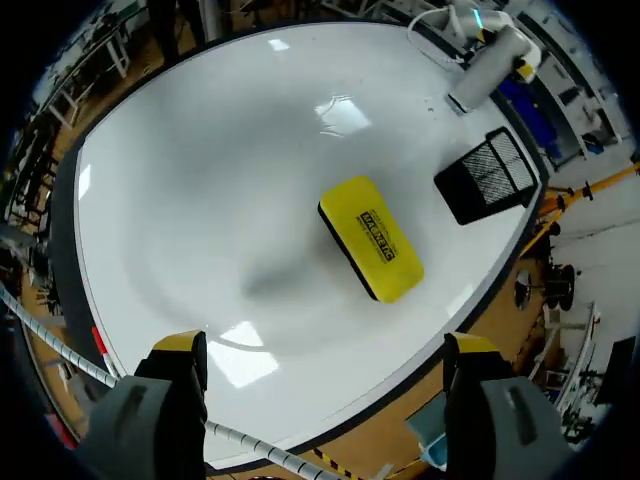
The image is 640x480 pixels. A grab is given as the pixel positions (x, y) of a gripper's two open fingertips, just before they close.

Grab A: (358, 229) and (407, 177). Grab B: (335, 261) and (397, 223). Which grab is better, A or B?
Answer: B

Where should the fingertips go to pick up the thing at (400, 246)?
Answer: [[329, 264], [393, 208]]

